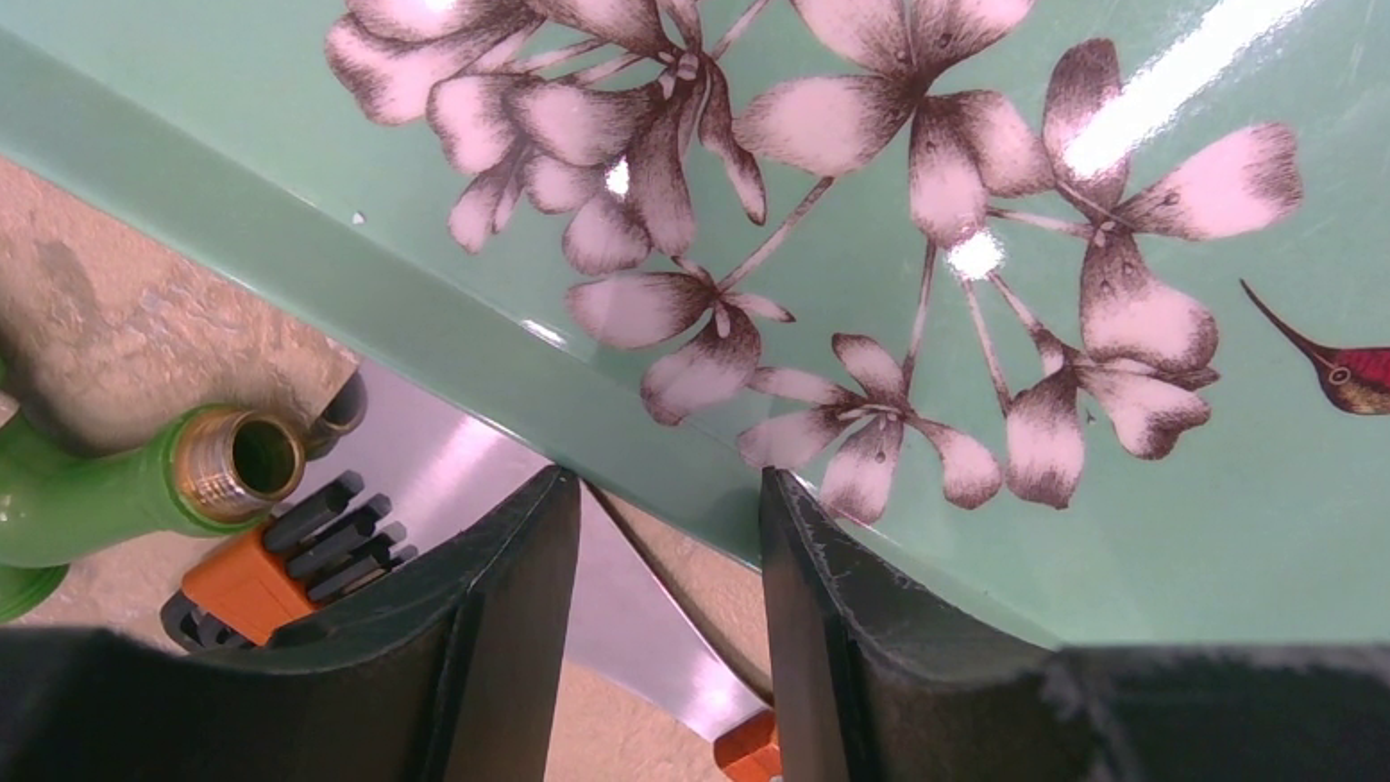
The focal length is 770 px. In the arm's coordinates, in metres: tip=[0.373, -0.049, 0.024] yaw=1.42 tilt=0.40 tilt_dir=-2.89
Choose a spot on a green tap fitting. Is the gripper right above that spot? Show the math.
Green tap fitting: pixel (42, 505)
Where the gripper would land: (668, 485)
Offset right in the image ~ -0.133 m
Offset up in the image ~ -0.014 m
Image right, in the arm's axes = (cos(yaw), sin(yaw)) = (cos(1.42), sin(1.42)) = (0.150, 0.989)
Image up, in the arm's axes = (-sin(yaw), cos(yaw)) = (-0.989, 0.150)
Move = offset right * image right + offset up * image up = -0.133 * (0.150, 0.989) + (-0.014) * (-0.989, 0.150) = (-0.006, -0.134) m
Goal = tip + move = (0.373, -0.049) + (-0.006, -0.134) = (0.367, -0.183) m
Length of the move = sqrt((-0.006)**2 + (-0.134)**2) = 0.134 m
Lined up (within 0.02 m)? 0.134 >= 0.02, so no
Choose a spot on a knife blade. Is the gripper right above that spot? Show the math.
Knife blade: pixel (426, 455)
Where the gripper would land: (668, 485)
Offset right in the image ~ -0.057 m
Offset up in the image ~ -0.008 m (measured in the arm's xy plane; from this camera angle, the point appears above the landing spot)
Image right, in the arm's axes = (cos(yaw), sin(yaw)) = (cos(1.42), sin(1.42)) = (0.150, 0.989)
Image up, in the arm's axes = (-sin(yaw), cos(yaw)) = (-0.989, 0.150)
Move = offset right * image right + offset up * image up = -0.057 * (0.150, 0.989) + (-0.008) * (-0.989, 0.150) = (-0.001, -0.058) m
Goal = tip + move = (0.373, -0.049) + (-0.001, -0.058) = (0.372, -0.107) m
Length of the move = sqrt((-0.001)**2 + (-0.058)**2) = 0.058 m
Lined up (within 0.02 m)? 0.058 >= 0.02, so no
